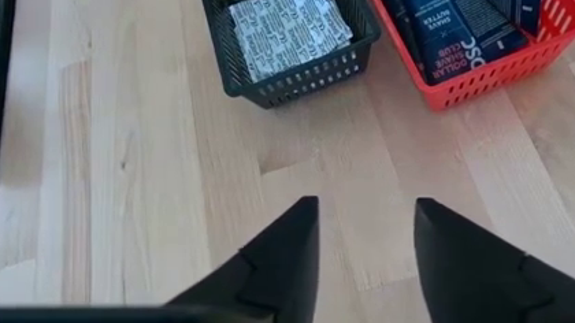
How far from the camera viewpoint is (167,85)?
39.2 centimetres

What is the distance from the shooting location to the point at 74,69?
0.435 meters

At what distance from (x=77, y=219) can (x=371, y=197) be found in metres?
0.232

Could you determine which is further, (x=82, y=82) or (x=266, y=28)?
(x=82, y=82)

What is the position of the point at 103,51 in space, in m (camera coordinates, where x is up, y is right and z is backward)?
(0.105, -0.173, -0.432)

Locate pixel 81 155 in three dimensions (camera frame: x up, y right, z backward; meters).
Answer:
(0.006, -0.172, -0.391)

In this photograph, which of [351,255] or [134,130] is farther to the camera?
[134,130]

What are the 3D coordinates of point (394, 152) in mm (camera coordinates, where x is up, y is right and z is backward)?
(6, 76, -309)

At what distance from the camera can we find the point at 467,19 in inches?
12.03

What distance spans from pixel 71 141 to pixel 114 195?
0.244 ft

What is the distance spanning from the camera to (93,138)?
0.393 m

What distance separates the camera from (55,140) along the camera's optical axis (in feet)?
1.331

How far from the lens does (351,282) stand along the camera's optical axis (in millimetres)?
284

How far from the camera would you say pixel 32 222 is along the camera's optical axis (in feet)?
1.242

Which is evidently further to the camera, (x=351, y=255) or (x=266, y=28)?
(x=266, y=28)

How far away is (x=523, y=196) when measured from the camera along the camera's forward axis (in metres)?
0.272

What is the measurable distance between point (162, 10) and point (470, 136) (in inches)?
12.14

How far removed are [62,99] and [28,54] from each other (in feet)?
0.270

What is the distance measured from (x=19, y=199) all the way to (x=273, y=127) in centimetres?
22.5

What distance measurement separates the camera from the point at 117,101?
40.2cm

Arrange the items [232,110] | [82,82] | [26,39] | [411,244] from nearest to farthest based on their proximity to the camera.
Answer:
[411,244]
[232,110]
[82,82]
[26,39]

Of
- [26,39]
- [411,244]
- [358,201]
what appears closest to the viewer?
[411,244]

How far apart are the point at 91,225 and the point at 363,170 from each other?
21.5cm
